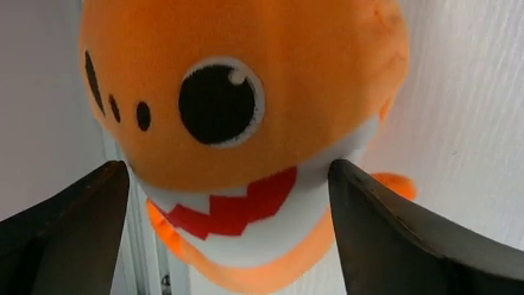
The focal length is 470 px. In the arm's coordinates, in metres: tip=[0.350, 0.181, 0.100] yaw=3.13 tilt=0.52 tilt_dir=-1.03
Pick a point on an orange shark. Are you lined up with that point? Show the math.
Orange shark: pixel (241, 64)
Going straight down, the gripper lands at: (226, 172)
Gap right in the image ≈ 0.010 m
Gap up in the image ≈ 0.042 m
Image right, in the arm's axes = (cos(yaw), sin(yaw)) = (cos(3.13), sin(3.13)) = (-1.000, 0.012)
Image up, in the arm's axes = (-sin(yaw), cos(yaw)) = (-0.012, -1.000)
Move = gap right × image right + gap up × image up = 0.010 × (-1.000, 0.012) + 0.042 × (-0.012, -1.000) = (-0.011, -0.042) m
Goal = tip + move = (0.350, 0.181) + (-0.011, -0.042) = (0.339, 0.139) m
Distance to move = √((-0.011)² + (-0.042)²) = 0.043 m
Lined up (within 0.02 m)? 0.043 ≥ 0.02, so no
